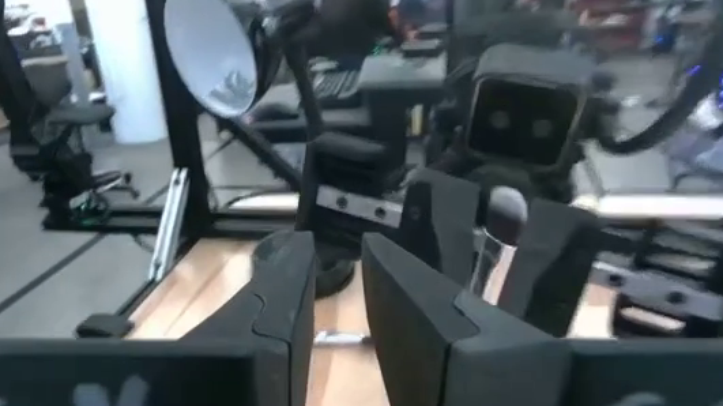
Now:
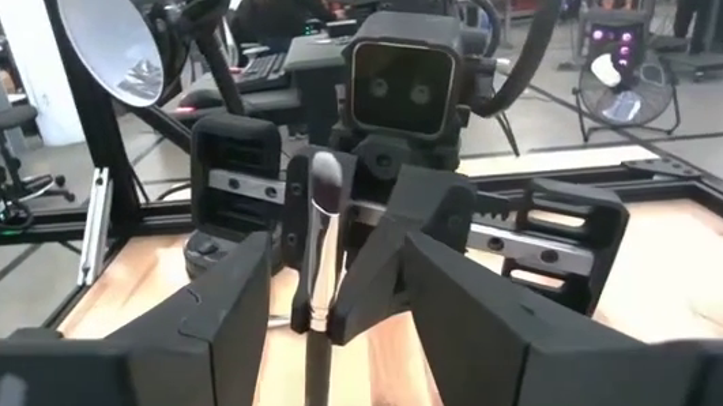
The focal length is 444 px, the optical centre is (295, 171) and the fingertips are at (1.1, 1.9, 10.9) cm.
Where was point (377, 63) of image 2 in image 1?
[501, 97]
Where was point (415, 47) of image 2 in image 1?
[543, 84]
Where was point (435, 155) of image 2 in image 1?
[552, 188]
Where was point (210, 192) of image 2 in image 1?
[315, 209]
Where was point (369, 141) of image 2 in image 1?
[488, 170]
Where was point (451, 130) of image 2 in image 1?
[564, 164]
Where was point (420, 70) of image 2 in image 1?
[543, 105]
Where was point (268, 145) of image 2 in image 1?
[380, 167]
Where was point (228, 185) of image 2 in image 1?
[335, 203]
